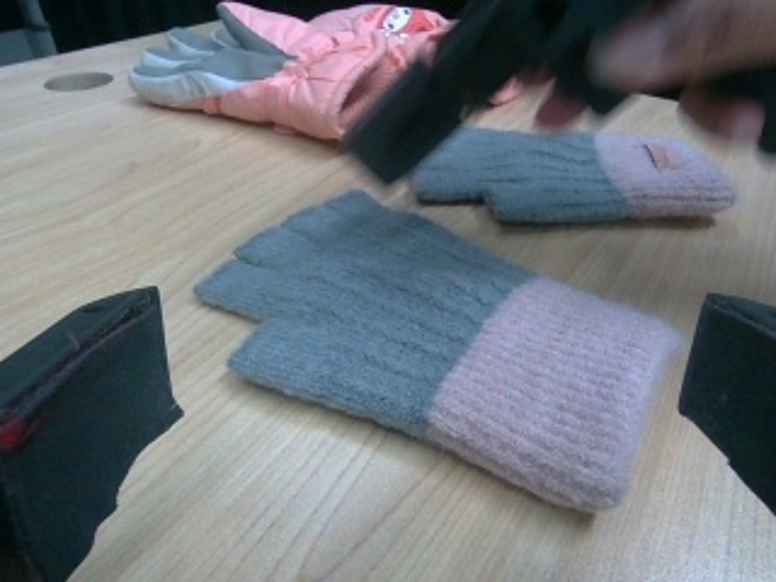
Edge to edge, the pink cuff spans 50 mm.
